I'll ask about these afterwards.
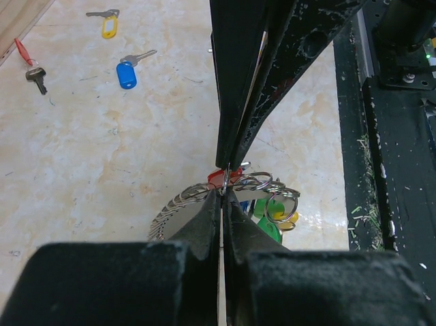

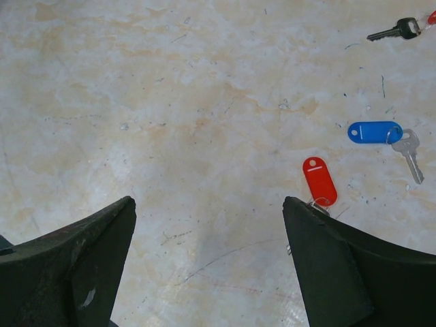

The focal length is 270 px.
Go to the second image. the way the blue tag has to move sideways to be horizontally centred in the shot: left.
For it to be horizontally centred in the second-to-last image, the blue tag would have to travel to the right.
